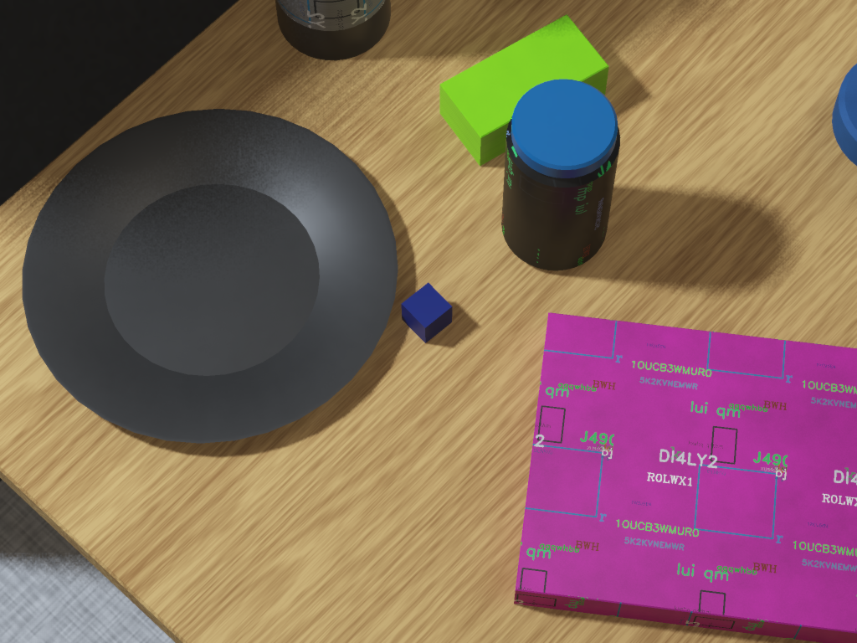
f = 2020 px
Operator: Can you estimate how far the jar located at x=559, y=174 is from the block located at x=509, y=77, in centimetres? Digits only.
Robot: 17
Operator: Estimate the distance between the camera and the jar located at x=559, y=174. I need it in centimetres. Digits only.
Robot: 134
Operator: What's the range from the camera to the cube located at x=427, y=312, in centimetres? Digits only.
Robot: 142
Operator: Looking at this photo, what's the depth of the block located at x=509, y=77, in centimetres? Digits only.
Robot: 148
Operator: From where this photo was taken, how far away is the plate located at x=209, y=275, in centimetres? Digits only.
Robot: 146
